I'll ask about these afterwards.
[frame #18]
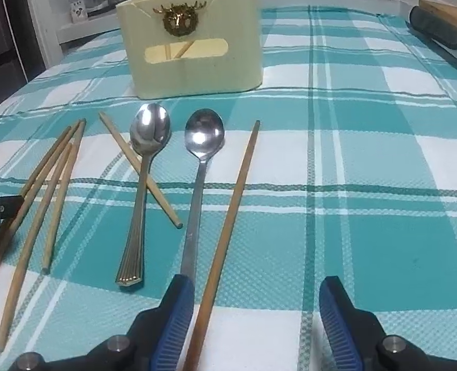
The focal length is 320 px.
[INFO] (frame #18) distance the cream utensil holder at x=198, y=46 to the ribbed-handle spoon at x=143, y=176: 17 cm
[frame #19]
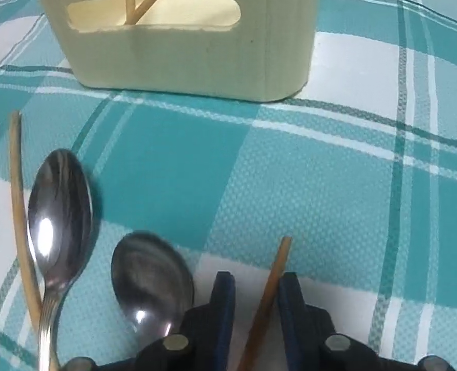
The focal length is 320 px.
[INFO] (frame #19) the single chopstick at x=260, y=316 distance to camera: 12 cm
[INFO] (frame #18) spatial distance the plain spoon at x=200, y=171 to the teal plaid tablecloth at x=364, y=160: 13 cm
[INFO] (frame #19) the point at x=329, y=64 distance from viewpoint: 18 cm
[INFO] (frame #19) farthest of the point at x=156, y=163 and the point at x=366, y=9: the point at x=366, y=9
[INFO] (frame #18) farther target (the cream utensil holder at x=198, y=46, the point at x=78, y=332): the cream utensil holder at x=198, y=46
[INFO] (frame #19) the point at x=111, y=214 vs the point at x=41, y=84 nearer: the point at x=111, y=214
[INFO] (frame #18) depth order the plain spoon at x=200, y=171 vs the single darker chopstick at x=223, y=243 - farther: the plain spoon
